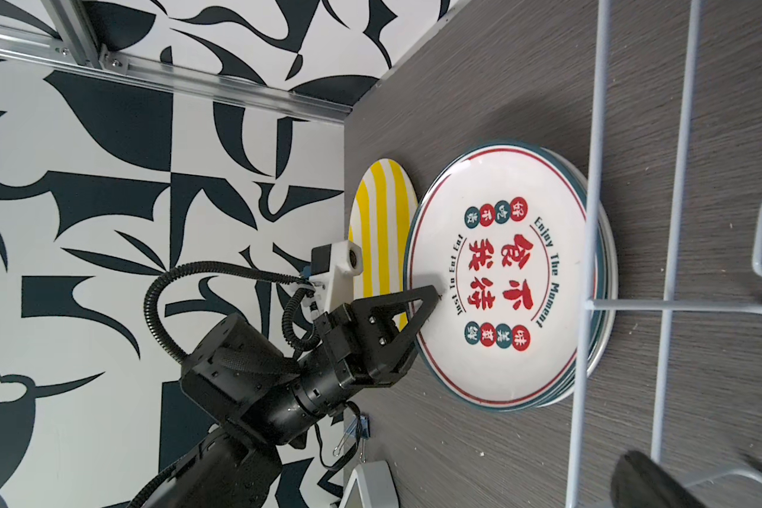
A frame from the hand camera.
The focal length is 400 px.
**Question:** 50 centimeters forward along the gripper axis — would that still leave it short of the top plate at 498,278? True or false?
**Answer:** False

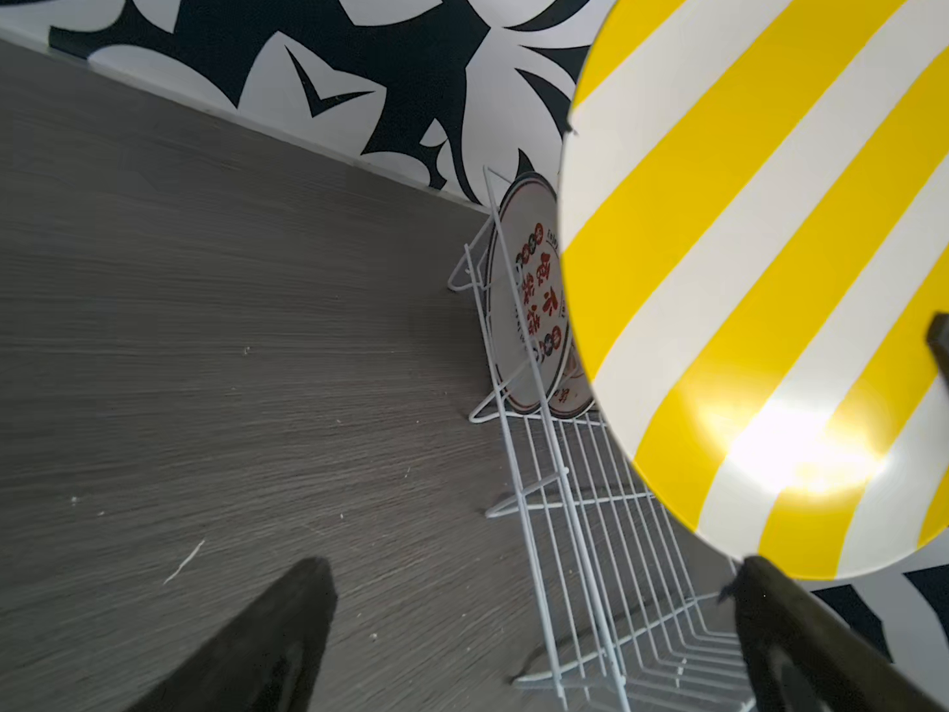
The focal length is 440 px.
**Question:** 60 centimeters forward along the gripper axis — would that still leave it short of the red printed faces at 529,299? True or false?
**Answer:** False

